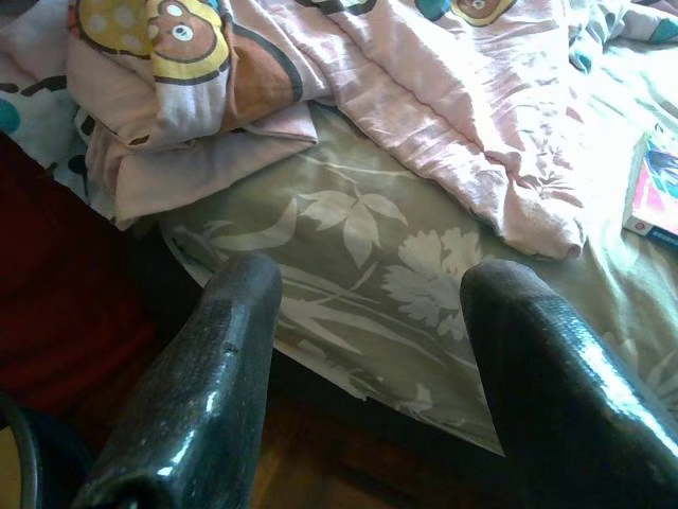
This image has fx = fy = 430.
**Question:** Depth reading at the spot at [569, 290]?
**Answer:** 0.317m

**Question:** Is the spot at [341, 346] at less than 0.6m from the camera?
**Answer:** yep

**Question:** Which one is more in the foreground, the spot at [68, 97] or the spot at [296, 488]?
**Answer:** the spot at [68, 97]

**Question:** What distance is the spot at [146, 169] from the camera at?
**Answer:** 0.321m

